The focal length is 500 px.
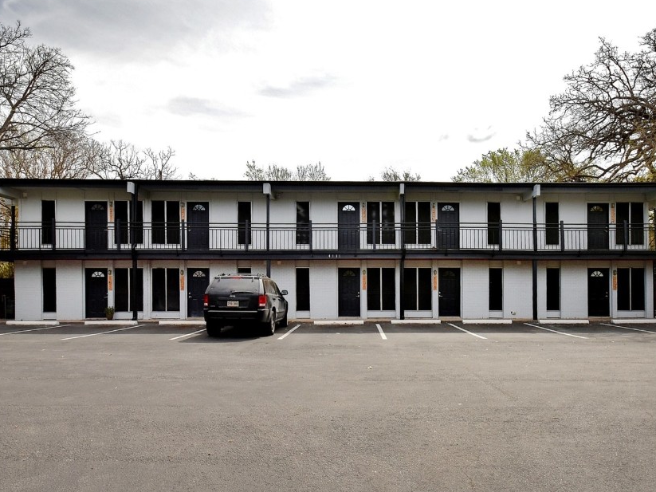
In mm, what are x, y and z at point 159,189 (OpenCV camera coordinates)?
(-6905, -2330, 21325)

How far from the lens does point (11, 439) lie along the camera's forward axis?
5257 mm

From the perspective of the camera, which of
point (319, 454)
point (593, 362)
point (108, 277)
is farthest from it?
point (108, 277)

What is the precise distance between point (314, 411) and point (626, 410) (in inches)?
154

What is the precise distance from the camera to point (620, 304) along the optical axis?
67.7ft

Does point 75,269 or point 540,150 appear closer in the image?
point 75,269

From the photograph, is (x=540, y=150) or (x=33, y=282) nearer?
(x=33, y=282)

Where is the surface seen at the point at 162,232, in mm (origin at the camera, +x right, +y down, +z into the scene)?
(-6961, -560, 21763)

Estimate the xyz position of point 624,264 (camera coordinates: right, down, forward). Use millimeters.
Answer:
(12748, 787, 20643)

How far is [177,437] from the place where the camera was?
5262 millimetres

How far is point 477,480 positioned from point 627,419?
278cm

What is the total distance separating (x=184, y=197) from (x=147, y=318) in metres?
5.24

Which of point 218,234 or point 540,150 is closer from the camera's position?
point 218,234

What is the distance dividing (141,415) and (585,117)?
25860 millimetres

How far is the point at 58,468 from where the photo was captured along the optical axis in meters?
4.43

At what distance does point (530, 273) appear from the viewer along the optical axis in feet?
68.1

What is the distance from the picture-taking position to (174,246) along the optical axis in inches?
849

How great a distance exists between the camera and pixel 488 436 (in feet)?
16.6

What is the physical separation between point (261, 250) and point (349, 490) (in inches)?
657

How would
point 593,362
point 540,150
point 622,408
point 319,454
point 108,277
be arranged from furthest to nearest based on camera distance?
point 540,150
point 108,277
point 593,362
point 622,408
point 319,454

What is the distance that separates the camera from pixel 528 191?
20356mm

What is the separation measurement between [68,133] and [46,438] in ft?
75.7

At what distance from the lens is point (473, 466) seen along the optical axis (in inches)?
168
